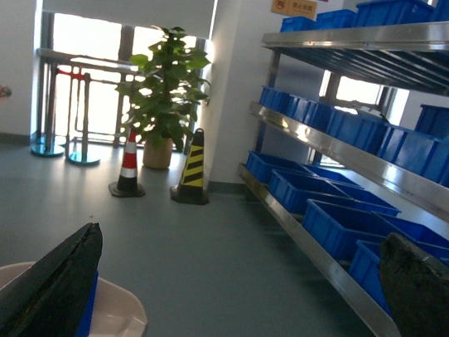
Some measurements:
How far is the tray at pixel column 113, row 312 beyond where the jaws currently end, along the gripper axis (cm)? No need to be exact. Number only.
15
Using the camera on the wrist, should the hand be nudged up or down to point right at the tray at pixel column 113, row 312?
down
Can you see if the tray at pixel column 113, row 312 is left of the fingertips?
Yes
